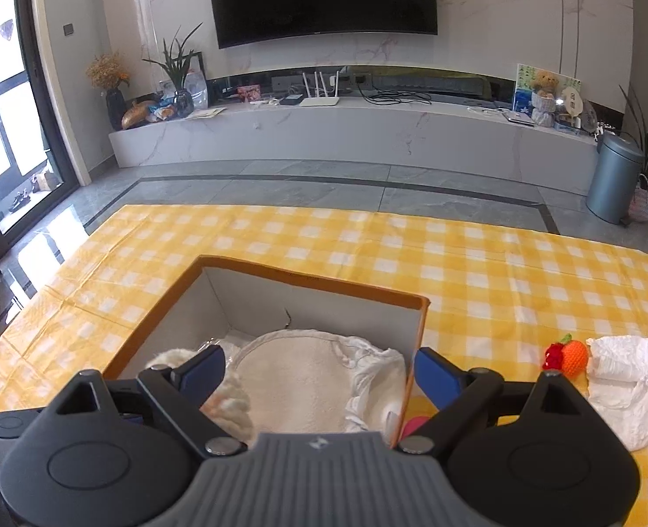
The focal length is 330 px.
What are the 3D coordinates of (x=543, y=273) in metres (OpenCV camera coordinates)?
(0.315, 0.013, 0.397)

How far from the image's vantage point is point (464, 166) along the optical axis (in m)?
1.499

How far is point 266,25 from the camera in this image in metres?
1.424

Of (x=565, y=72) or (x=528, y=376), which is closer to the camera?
(x=528, y=376)

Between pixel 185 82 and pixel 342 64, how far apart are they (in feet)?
3.389

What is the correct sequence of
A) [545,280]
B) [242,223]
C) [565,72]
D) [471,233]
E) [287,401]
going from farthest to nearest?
[565,72]
[242,223]
[471,233]
[545,280]
[287,401]

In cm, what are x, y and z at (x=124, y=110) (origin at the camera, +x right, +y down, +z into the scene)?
(-152.2, -118.5, 199.5)

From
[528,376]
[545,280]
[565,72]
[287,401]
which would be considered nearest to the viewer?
[287,401]

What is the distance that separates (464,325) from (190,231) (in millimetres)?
459

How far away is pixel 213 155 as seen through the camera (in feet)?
6.221

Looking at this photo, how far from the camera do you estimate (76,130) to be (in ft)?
6.081

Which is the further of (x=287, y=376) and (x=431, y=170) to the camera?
(x=431, y=170)

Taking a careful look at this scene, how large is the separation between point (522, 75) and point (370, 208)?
44.42 inches

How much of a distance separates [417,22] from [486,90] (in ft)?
1.716

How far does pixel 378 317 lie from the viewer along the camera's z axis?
0.263 metres

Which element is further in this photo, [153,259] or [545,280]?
[153,259]

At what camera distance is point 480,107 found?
146.2cm

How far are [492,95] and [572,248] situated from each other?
143.2cm

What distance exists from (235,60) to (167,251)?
173.9cm

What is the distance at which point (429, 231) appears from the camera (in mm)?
487

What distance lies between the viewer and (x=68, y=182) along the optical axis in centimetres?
201.8

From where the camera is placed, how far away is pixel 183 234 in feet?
1.780

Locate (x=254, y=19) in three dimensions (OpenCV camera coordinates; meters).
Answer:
(-0.377, -1.332, 1.410)
